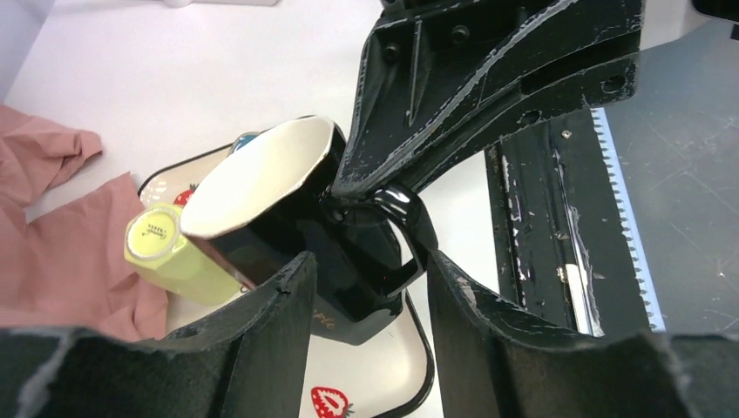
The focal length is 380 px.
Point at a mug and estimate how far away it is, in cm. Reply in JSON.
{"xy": [262, 213], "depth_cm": 14.0}
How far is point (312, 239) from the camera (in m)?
0.152
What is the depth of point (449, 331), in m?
0.103
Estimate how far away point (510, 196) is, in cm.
42.1
